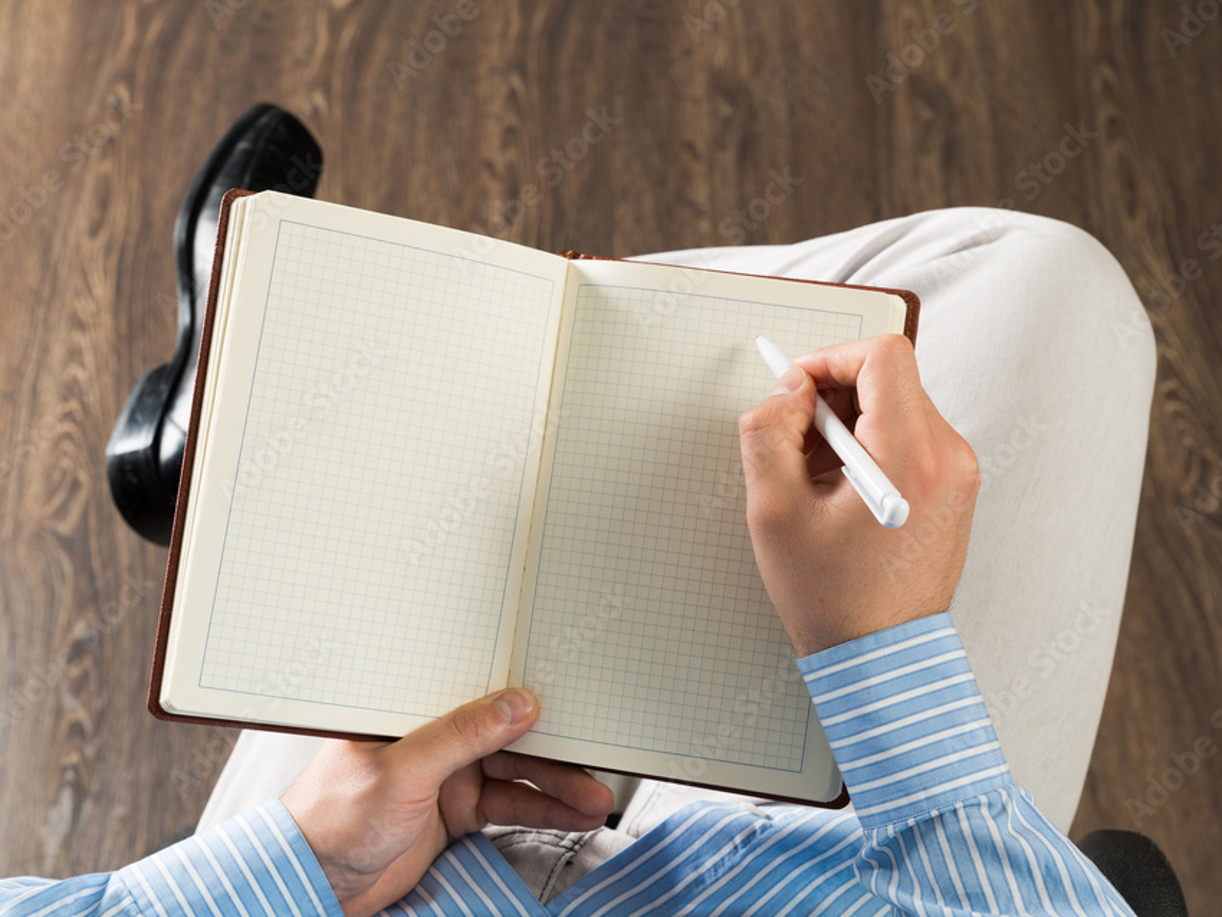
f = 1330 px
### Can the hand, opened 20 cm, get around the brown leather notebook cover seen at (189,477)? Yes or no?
No

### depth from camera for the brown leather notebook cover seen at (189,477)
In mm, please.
I'd estimate 506 mm.

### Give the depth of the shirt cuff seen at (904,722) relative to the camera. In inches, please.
I'd say 19.1 in.

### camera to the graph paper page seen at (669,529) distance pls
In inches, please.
The depth is 21.0 in.

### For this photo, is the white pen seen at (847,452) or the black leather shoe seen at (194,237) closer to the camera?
The white pen is closer.

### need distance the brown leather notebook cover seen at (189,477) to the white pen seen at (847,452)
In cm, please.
The distance is about 24.7 cm.

